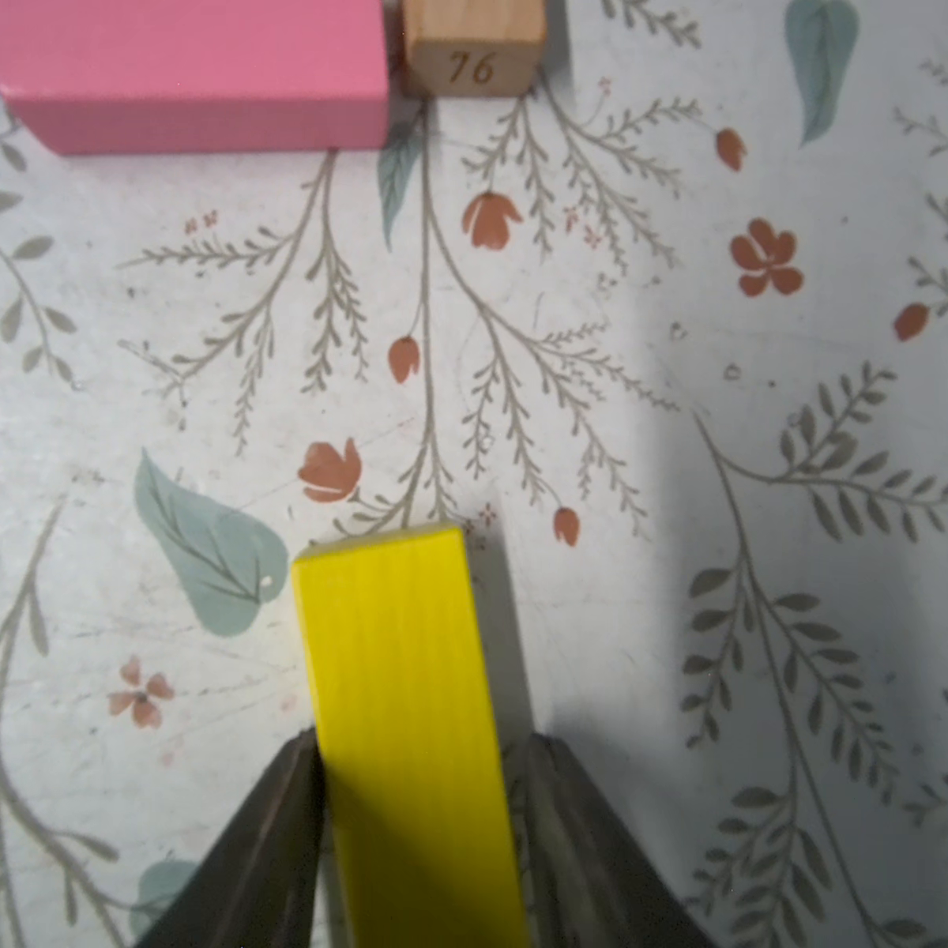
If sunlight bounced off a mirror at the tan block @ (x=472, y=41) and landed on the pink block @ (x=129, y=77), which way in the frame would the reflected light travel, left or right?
Left
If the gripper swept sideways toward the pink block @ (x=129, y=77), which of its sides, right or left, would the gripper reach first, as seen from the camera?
Right
